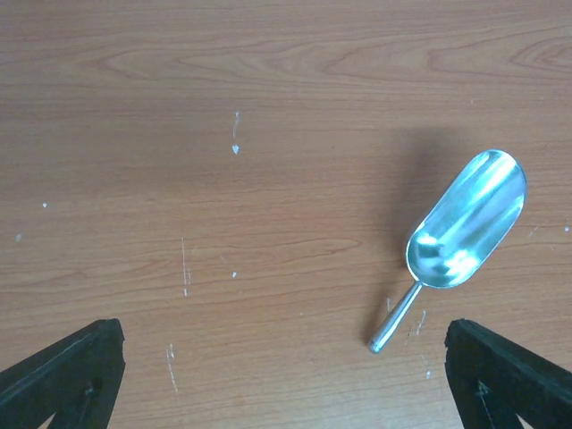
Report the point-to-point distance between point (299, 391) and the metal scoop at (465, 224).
18.4 cm
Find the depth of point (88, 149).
28.9 cm
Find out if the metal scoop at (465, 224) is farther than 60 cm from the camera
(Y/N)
N
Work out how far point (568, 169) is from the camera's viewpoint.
33.5 cm
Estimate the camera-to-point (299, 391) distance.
26.7 cm
